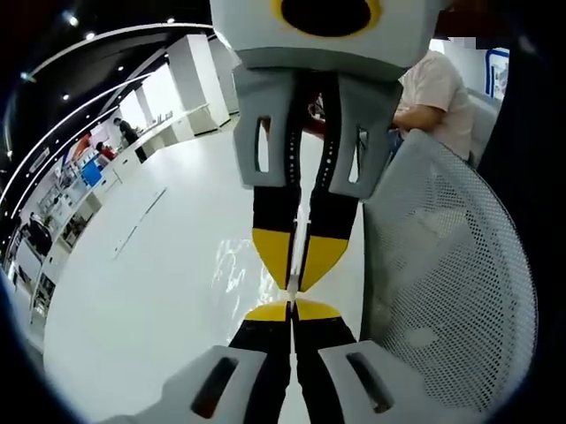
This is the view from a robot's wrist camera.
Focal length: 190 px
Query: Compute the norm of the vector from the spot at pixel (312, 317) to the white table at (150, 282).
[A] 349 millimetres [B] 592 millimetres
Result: [A]
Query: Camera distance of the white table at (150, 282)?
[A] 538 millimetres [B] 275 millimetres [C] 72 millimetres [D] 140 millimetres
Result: [B]
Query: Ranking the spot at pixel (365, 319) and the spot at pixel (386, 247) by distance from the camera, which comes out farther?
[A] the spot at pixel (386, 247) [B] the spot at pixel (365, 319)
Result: [A]
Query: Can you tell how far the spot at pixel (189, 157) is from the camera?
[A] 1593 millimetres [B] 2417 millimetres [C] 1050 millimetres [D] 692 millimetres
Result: [D]
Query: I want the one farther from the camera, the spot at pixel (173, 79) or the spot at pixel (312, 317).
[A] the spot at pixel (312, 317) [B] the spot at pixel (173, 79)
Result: [B]
